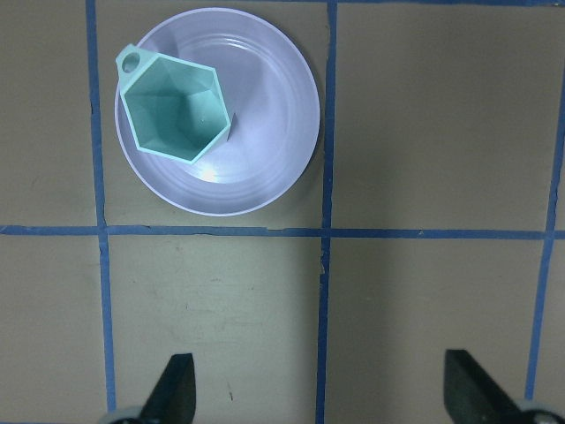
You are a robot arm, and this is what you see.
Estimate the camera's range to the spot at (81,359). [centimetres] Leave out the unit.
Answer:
46.9
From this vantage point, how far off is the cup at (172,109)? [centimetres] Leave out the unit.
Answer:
40.7
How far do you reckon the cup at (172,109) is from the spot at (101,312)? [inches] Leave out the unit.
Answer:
9.4
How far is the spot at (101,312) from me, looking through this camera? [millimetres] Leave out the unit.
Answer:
461
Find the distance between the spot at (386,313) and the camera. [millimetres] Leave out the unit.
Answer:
459
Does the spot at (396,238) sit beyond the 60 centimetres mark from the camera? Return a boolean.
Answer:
false
